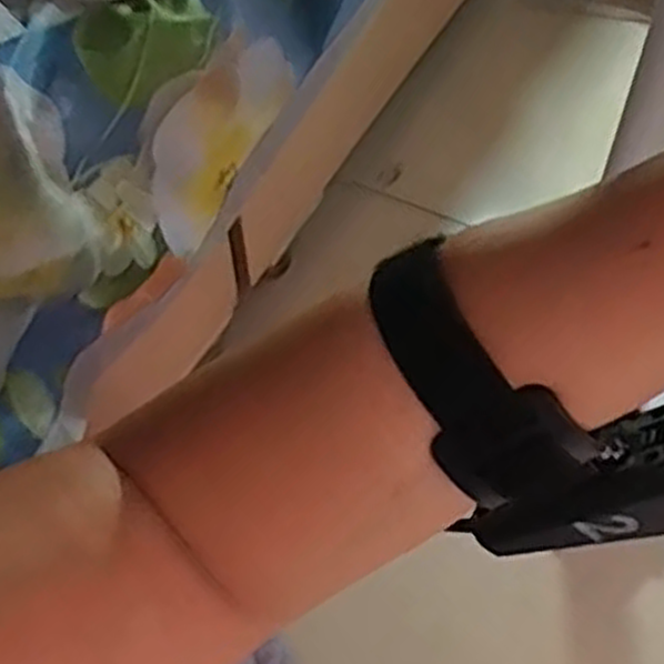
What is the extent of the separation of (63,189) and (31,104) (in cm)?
4.6

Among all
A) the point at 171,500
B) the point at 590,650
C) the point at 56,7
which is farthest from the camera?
the point at 590,650

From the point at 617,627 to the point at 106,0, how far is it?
637 millimetres

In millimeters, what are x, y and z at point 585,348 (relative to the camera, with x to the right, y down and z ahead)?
(60, 4, 207)

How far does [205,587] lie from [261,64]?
1.362ft

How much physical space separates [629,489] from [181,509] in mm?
127

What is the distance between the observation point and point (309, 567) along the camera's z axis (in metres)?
0.25

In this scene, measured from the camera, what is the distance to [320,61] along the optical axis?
0.67 metres

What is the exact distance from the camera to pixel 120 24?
491 millimetres

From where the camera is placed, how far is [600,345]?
20.6 centimetres

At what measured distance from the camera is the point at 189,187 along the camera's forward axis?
1.865 feet

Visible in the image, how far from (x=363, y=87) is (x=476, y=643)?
596 mm

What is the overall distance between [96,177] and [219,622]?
0.30 meters

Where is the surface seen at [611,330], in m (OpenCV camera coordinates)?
(0.065, 0.000, 0.202)

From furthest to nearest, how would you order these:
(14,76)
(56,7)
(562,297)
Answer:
(56,7), (14,76), (562,297)

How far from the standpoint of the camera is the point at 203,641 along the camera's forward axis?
0.26m

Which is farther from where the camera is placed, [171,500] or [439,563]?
[439,563]

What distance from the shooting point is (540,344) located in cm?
20.9

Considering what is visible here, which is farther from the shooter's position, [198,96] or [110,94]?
[198,96]

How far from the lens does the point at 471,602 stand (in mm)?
772

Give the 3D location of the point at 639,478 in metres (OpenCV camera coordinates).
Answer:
(0.086, 0.041, 0.247)

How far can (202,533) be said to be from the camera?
0.827 feet

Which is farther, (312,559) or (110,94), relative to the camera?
(110,94)
